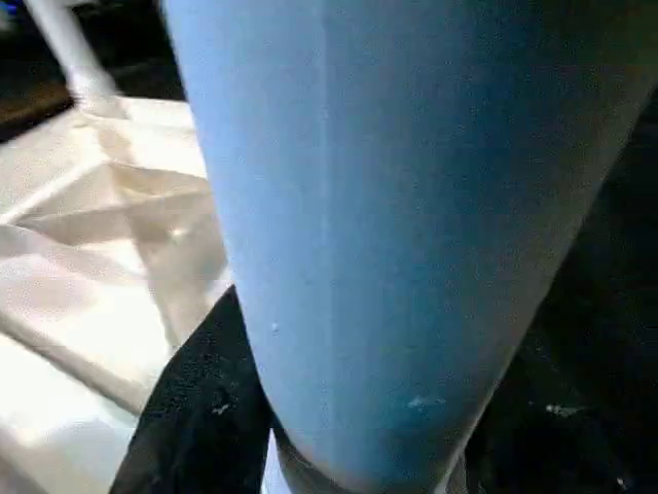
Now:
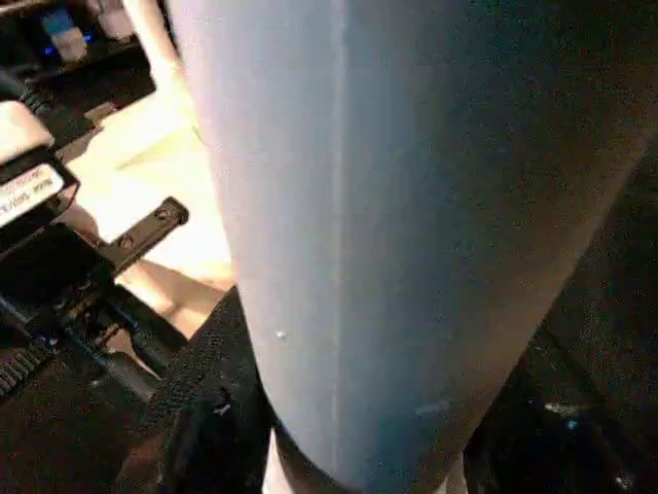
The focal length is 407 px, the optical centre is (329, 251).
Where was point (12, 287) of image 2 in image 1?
out of view
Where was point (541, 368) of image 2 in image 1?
on the gripper
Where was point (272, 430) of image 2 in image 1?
on the gripper
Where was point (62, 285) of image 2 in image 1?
out of view
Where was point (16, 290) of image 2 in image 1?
out of view
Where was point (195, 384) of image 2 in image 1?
on the gripper
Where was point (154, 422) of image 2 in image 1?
on the gripper
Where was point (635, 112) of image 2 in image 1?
on the gripper
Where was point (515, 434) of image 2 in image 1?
on the gripper
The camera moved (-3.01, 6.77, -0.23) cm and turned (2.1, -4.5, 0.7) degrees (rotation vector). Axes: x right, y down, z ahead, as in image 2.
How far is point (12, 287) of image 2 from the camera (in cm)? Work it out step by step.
Same point in image 1: out of view, so can't triangulate
Estimated depth ≈ 17.4 cm
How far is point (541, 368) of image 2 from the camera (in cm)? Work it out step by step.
Same point in image 1: it moves with the camera, so can't triangulate
Estimated depth ≈ 7.4 cm
